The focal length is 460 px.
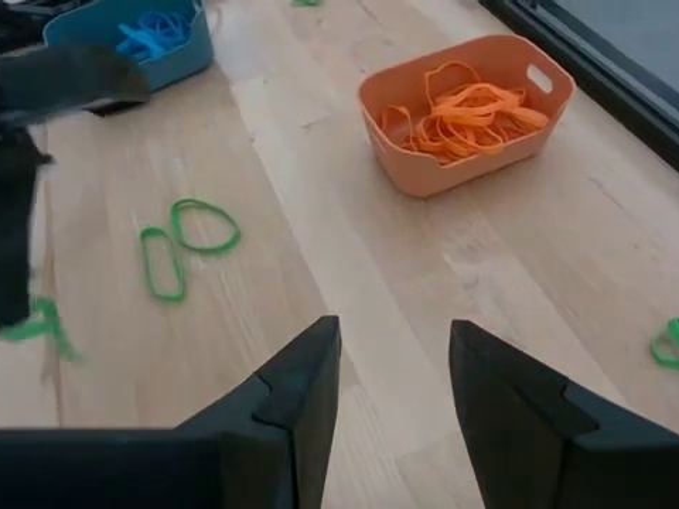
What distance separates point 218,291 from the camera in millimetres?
344

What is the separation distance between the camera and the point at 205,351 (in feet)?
1.047

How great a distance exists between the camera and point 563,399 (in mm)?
66

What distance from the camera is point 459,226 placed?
35.0 cm

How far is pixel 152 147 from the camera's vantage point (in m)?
0.444

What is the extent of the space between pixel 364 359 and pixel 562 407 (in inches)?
9.56

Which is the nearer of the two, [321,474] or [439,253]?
[321,474]

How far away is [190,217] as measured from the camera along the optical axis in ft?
1.275

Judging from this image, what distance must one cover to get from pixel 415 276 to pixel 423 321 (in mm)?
36

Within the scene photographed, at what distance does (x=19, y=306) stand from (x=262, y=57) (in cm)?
38.3

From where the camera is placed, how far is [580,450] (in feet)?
0.181

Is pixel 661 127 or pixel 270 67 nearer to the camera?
pixel 661 127

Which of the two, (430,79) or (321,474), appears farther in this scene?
(430,79)

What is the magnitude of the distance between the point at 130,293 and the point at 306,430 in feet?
1.074

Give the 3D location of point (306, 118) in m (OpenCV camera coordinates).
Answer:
(-0.031, -0.130, 0.440)

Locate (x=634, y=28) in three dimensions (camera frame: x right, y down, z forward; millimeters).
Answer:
(1200, -918, 1812)

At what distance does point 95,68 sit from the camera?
16.8 centimetres

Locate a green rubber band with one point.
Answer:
(38, 328)
